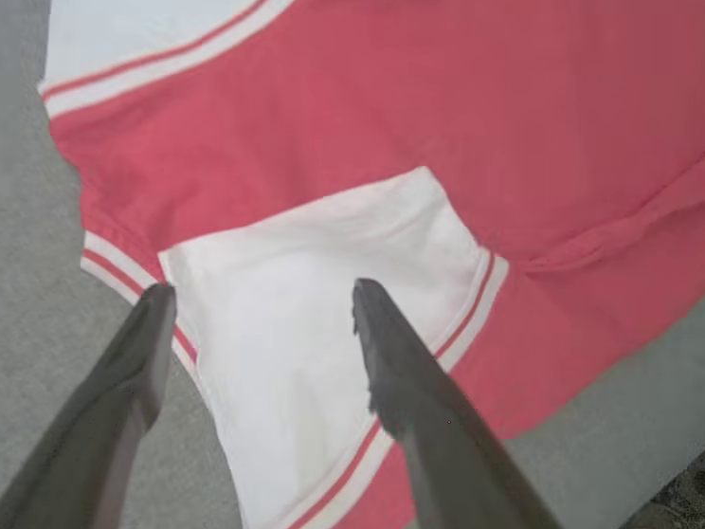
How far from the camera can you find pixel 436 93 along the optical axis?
0.235 m

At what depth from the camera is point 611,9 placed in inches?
10.92

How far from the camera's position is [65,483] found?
0.054 metres

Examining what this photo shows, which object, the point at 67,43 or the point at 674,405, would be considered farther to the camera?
the point at 674,405

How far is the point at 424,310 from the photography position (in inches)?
8.20

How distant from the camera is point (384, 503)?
0.199 m

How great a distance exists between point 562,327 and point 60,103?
0.246 m

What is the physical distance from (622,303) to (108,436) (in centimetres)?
25.6

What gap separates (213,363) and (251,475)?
0.161 ft

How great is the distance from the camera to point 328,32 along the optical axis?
217 millimetres

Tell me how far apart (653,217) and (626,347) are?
0.065m

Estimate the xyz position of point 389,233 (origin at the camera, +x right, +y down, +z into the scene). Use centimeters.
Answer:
(1.4, -1.3, 19.6)

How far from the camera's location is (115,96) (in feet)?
0.601

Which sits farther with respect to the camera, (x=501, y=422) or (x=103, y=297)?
(x=501, y=422)

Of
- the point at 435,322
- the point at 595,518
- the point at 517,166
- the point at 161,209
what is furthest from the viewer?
the point at 595,518

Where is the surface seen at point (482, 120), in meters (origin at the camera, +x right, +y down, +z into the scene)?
(0.063, -0.071, 0.242)

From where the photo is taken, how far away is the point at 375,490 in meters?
0.199

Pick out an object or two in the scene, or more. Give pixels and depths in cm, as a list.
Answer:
- white sleeve (311, 292): 19.6 cm
